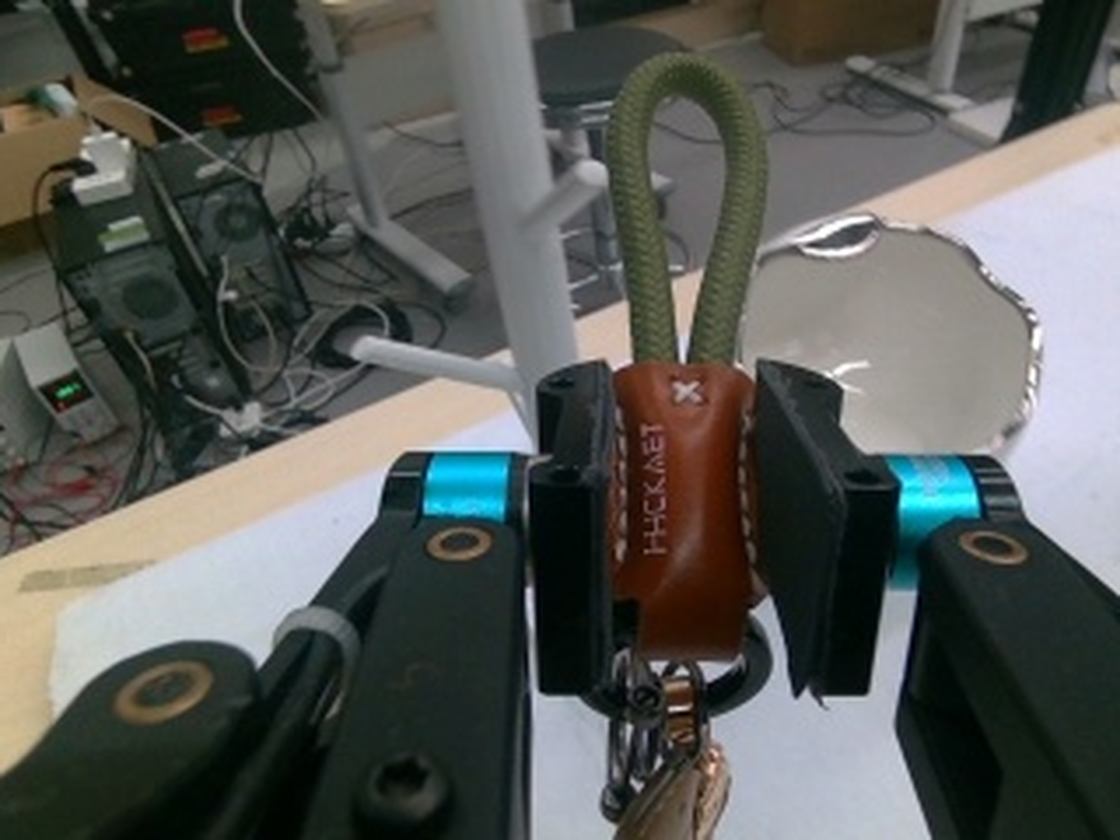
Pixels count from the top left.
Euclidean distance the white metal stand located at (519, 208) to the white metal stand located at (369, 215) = 1675 millimetres
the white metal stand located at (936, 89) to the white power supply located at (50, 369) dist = 2345 millimetres
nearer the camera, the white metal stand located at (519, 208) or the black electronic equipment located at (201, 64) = the white metal stand
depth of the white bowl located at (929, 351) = 348 millimetres
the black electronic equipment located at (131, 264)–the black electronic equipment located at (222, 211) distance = 283 millimetres
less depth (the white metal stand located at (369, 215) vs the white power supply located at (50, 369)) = the white power supply
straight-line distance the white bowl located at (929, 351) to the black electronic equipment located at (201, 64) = 2497 millimetres
